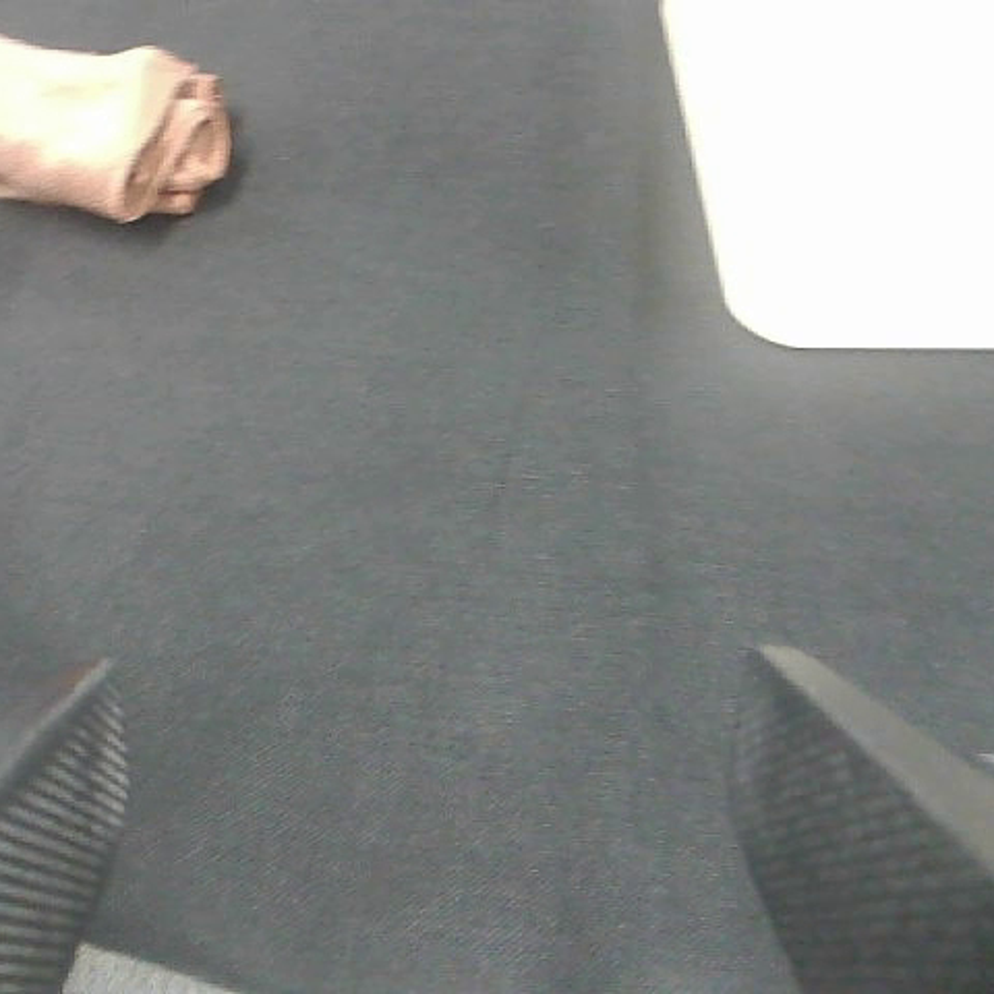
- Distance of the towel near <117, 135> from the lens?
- roughly 0.482 meters
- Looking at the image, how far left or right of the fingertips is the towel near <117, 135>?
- 0.133 meters to the left
